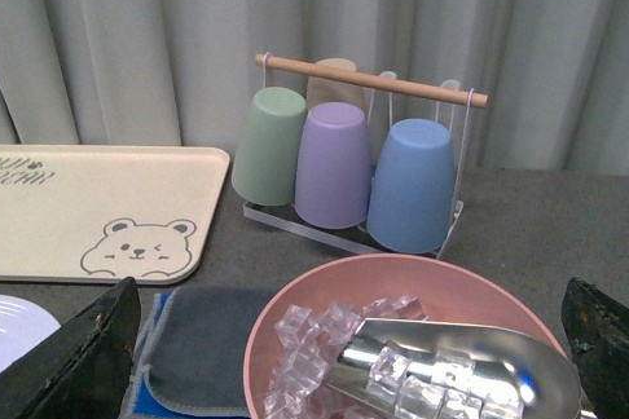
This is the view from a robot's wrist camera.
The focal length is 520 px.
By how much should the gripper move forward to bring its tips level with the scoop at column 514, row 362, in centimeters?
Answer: 13.5
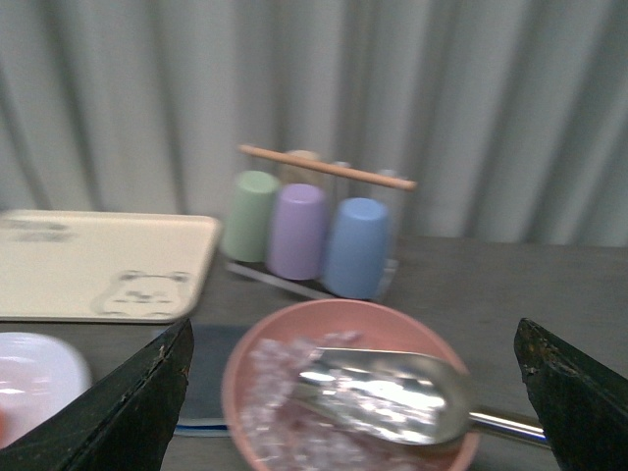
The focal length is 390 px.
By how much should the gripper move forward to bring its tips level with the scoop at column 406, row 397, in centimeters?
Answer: 13.2
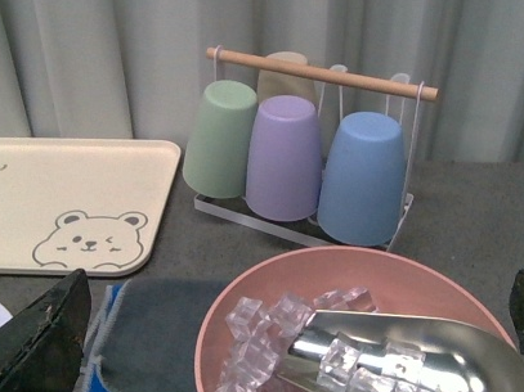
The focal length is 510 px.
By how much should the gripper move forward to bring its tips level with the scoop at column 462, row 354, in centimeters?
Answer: 13.6
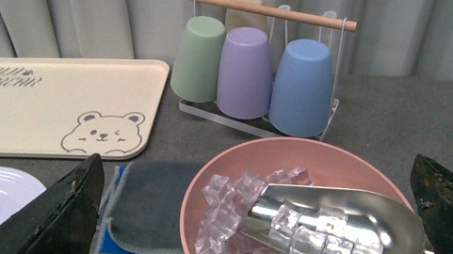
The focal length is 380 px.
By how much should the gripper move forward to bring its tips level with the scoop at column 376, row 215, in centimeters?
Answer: 13.6
